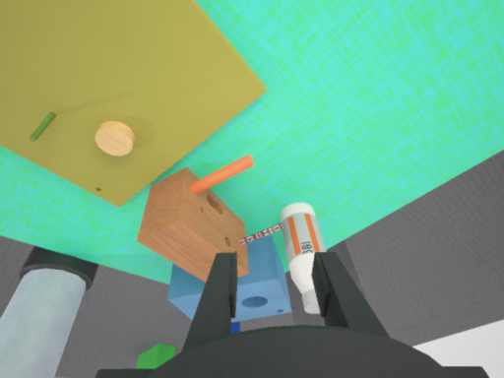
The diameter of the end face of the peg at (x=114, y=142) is 29 millimeters.
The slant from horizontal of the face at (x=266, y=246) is 90 degrees.
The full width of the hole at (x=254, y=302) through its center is 36 millimeters.
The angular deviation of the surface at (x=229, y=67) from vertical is 90 degrees.
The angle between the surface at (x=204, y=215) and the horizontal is 89 degrees.
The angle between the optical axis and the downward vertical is 45 degrees.
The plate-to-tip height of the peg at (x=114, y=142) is 10 millimeters.
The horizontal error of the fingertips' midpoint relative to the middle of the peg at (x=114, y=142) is 121 millimeters.
